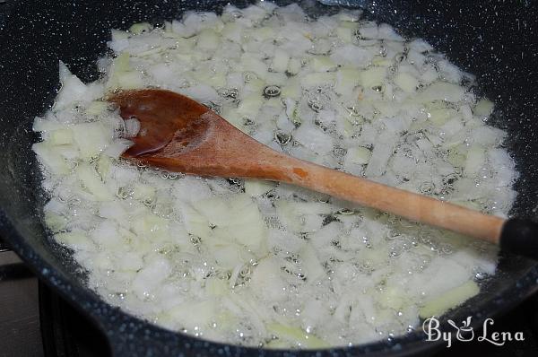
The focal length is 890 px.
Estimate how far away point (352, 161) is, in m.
0.464
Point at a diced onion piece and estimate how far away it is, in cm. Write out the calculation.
Pixel: (296, 336)
Edge pixels: (267, 326), (327, 346)
Apparent size = √((327 − 267)² + (346 − 326)²) = 63 px
Actual size ≈ 2.8 cm
Distance = focal length × actual size ÷ apparent size = 890 × 2.8 ÷ 63 = 39.6 cm
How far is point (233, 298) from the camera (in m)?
0.406
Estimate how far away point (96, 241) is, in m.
0.428
